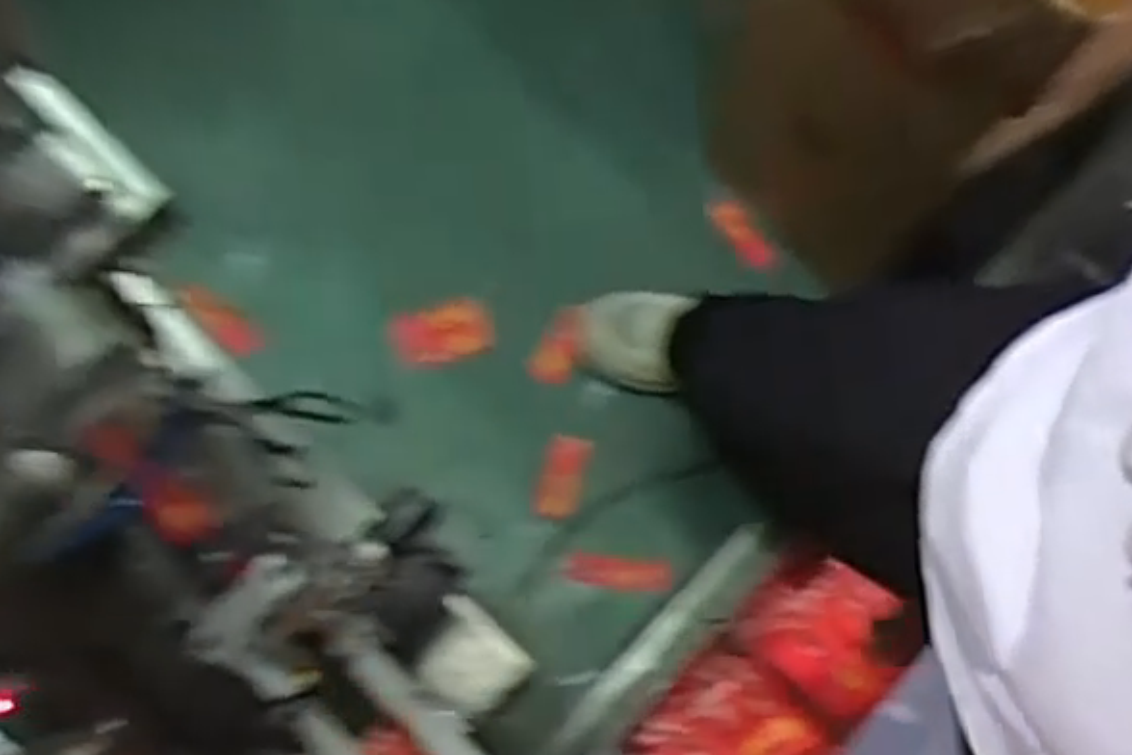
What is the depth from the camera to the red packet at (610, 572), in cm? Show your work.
Edges: (560, 567), (673, 579)
Real size across the line of sight ≈ 12.3 cm
Size in the image = √((673 − 560)² + (579 − 567)²) = 114 px
Focal length ≈ 1150 px
Distance = focal length × real size ÷ size in the image = 1150 × 12.3 ÷ 114 = 124.1 cm
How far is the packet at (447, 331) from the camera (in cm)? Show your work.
Edges: (394, 348), (492, 319)
Real size across the line of sight ≈ 11.4 cm
Size in the image = √((492 − 394)² + (348 − 319)²) = 102 px
Distance = focal length × real size ÷ size in the image = 1150 × 11.4 ÷ 102 = 128.5 cm
